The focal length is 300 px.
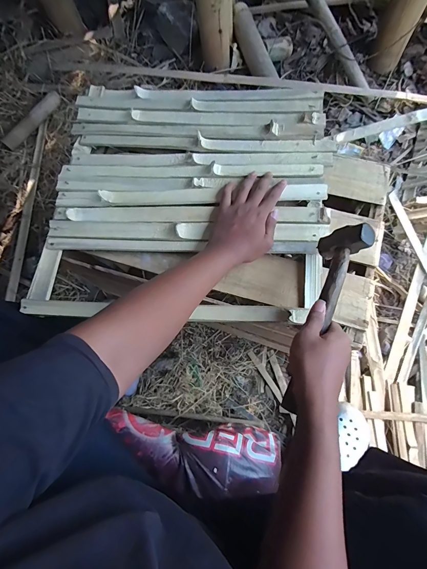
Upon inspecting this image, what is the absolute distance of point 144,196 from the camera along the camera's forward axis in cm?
54.9

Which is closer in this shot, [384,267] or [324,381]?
[324,381]

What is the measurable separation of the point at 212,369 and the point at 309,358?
49.1 cm

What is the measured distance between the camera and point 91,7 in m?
1.08

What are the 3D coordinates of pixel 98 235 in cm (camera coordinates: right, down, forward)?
(-20.8, -8.8, 53.3)

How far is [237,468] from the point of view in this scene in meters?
0.54

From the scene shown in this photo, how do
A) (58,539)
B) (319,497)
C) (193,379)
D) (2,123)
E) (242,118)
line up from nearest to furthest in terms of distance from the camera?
(58,539) < (319,497) < (242,118) < (193,379) < (2,123)

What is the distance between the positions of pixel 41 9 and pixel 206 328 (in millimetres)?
1142

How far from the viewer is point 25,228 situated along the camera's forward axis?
0.88 m

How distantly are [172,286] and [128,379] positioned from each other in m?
0.12

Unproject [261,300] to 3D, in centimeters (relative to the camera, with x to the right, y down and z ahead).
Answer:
(8.4, 2.7, 51.8)

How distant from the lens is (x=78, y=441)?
26.2 cm

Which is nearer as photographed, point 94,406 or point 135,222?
point 94,406

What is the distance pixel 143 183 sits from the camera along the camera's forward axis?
558mm

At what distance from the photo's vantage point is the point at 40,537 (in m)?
0.22

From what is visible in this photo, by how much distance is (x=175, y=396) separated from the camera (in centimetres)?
74.3

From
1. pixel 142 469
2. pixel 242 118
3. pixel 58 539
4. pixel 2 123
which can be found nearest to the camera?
pixel 58 539

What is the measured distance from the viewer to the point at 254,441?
575 millimetres

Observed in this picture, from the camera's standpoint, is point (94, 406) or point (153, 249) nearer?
point (94, 406)

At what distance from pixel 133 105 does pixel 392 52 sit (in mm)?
876

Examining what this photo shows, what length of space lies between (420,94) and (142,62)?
36.51 inches

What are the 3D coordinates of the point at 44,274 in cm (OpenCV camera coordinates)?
(-29.5, -1.7, 51.6)

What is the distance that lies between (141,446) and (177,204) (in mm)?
441
